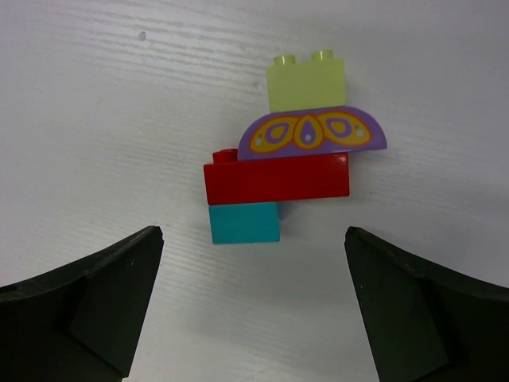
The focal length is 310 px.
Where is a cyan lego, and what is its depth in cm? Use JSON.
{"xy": [250, 222], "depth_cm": 14.4}
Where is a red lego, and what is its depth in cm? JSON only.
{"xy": [312, 177], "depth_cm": 13.6}
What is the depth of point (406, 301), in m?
0.089
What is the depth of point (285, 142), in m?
0.133
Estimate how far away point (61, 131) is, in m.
0.178
